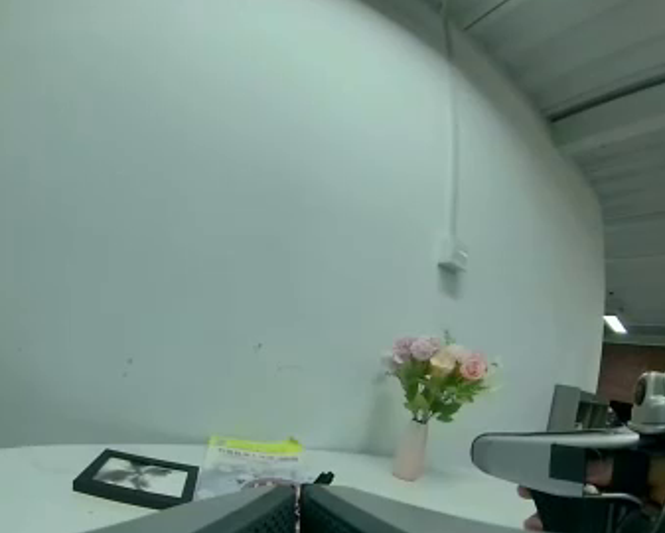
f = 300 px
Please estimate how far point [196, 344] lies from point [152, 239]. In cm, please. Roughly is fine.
23 centimeters
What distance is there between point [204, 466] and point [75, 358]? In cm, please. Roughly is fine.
32 centimeters
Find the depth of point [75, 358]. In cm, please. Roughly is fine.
42 centimeters
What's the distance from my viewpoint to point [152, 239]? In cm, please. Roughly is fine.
53 centimeters
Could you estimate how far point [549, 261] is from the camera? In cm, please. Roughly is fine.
140 centimeters
